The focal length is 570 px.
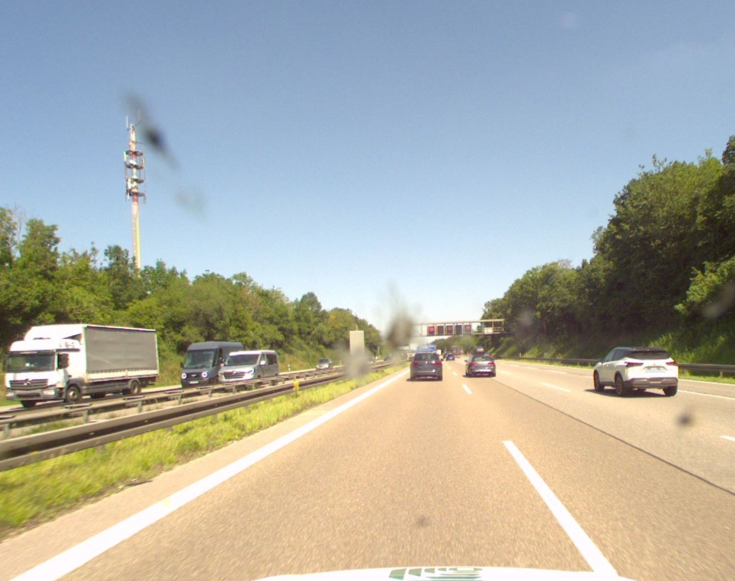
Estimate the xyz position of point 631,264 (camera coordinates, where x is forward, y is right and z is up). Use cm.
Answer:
(5418, 2598, 249)

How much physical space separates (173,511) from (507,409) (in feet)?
35.0

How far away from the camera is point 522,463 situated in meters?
7.46

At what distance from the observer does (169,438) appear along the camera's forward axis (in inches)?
347

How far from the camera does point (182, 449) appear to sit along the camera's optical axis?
8.98m

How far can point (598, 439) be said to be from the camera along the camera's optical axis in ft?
30.3

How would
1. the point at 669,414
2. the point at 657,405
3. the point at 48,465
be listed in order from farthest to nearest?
the point at 657,405 > the point at 669,414 > the point at 48,465

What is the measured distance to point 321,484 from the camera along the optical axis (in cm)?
667

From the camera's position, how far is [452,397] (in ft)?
63.7

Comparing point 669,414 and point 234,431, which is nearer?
point 234,431

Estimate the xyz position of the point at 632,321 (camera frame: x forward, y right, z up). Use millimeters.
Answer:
(53742, 26154, -2970)

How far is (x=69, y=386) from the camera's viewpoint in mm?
28154

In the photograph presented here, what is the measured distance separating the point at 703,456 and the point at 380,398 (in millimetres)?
12991

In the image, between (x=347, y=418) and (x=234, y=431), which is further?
(x=347, y=418)

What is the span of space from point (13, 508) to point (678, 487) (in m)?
6.65

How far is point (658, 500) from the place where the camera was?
17.5 ft

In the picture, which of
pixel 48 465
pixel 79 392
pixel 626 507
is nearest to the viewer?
pixel 626 507

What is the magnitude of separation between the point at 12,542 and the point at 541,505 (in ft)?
15.2

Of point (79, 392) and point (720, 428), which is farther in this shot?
point (79, 392)

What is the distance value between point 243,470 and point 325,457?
49.7 inches

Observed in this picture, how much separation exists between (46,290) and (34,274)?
825cm

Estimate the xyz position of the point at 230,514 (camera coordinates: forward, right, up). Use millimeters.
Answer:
(5497, -1281, -2134)

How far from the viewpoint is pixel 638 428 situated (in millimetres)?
10425
